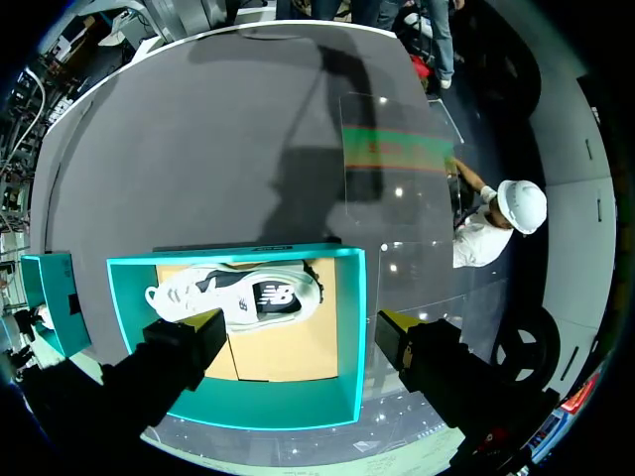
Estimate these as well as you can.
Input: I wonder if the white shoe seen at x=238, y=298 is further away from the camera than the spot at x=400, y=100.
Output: No.
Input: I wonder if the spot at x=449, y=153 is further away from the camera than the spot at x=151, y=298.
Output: Yes.
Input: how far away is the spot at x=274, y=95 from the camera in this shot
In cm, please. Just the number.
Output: 35.9
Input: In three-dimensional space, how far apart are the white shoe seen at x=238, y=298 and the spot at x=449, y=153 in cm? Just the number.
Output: 54.1
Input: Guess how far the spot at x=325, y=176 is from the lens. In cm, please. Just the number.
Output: 37.2
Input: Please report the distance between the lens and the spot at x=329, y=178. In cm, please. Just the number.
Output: 37.3
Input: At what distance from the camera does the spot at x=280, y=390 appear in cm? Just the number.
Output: 33.6
